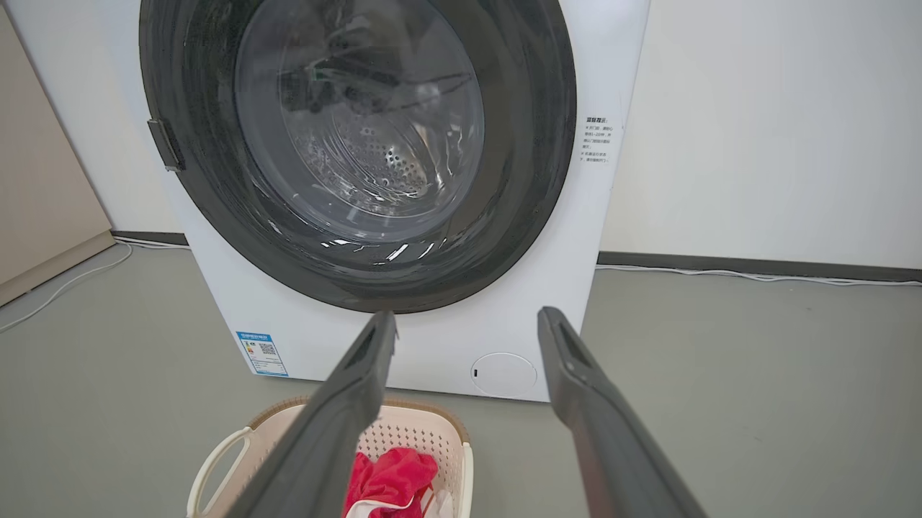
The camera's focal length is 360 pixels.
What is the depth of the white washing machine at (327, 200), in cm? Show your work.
True size ~ 58.1 cm
Edge pixels: (173, 200), (608, 200)
Size in the image = 608 - 173 = 435 px
Distance = focal length * true size / size in the image = 360 * 58.1 / 435 = 48.1 cm
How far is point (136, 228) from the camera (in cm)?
118.4
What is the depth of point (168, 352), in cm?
76.6
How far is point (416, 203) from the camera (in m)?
0.475
